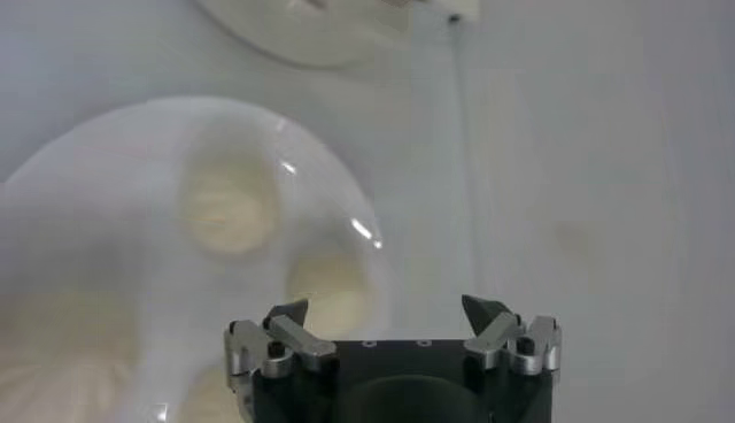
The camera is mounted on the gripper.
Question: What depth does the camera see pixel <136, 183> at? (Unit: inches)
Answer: It's about 11 inches away.

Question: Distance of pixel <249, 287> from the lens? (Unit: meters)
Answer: Looks like 0.32 meters.

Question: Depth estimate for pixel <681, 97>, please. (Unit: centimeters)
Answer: It's about 39 centimeters away.

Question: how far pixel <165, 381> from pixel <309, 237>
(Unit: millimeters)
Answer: About 161 millimeters, straight-line.

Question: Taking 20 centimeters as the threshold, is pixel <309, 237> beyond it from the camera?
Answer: Yes.

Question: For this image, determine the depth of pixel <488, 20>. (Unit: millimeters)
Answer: Roughly 554 millimeters from the viewpoint.

